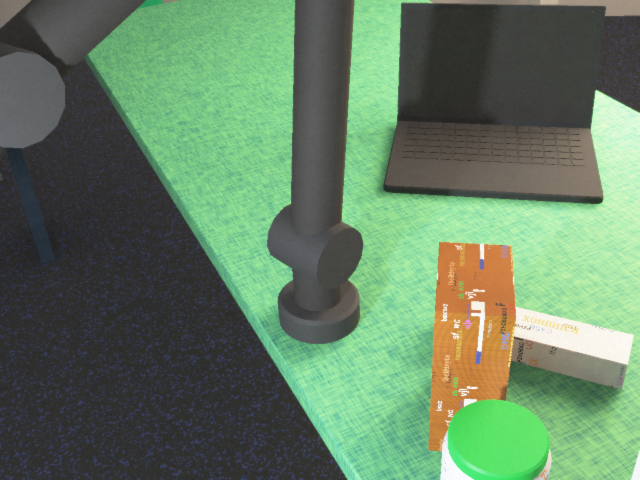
Do you think the box located at 470,330 or the laptop located at 497,102 is closer to the camera?
The box.
Distance between the surface at 469,263 and the laptop located at 497,102 please
(in m)
Around 0.607 metres.
I need to know if the surface at 387,75 is closer than 3 metres to the camera.
Yes.
hey which is further back, the surface at 471,151 or the surface at 610,362
The surface at 471,151.
If I drew a straight line from the surface at 471,151 to the box located at 470,330, how long would it be, in m?
Around 0.578 metres.
Give me the range from the camera to the surface at 119,316. (in m)
Around 1.989 metres.
Say the depth of the surface at 469,263. (in m)
Around 0.709 metres.
Verify: the surface at 439,95 has smaller depth from the camera than the surface at 106,21.
No.
